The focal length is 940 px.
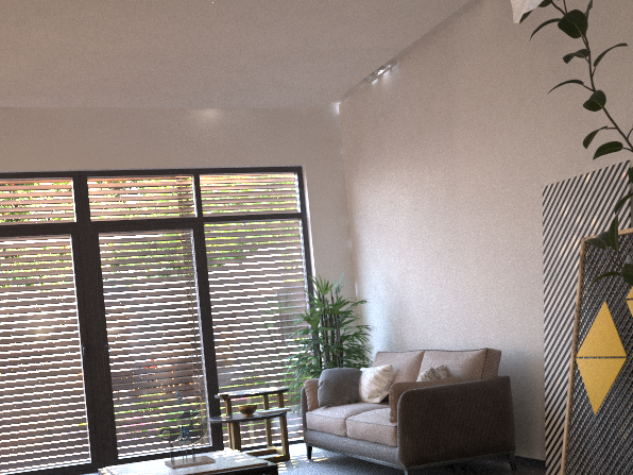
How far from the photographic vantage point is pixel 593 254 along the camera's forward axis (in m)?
5.94

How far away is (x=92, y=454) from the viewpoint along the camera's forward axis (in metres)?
9.03

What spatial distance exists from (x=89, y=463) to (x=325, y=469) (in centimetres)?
260

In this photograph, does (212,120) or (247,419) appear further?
(212,120)

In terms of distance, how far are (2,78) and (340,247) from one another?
3781mm

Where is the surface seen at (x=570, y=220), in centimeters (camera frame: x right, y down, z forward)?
(170, -11, 623)

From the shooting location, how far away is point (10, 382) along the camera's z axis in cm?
896

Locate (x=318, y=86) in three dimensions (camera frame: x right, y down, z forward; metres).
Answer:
(0.02, -1.40, 8.92)

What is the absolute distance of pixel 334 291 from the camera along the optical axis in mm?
9951

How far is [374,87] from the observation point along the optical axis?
30.5 ft

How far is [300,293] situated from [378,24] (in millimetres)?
3573

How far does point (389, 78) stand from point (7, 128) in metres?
3.60

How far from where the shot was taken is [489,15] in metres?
7.20

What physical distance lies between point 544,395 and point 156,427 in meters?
4.26

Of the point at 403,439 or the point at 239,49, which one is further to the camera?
the point at 239,49

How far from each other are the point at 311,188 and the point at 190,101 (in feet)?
5.40

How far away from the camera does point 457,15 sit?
7.59 meters

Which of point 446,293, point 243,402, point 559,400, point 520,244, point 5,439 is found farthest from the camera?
point 243,402

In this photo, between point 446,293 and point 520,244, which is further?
point 446,293

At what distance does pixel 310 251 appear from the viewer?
32.8ft

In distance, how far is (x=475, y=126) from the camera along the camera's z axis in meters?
7.47

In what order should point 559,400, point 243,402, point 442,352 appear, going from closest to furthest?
point 559,400
point 442,352
point 243,402

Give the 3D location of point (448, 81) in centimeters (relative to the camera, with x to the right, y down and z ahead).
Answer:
(110, -129, 785)
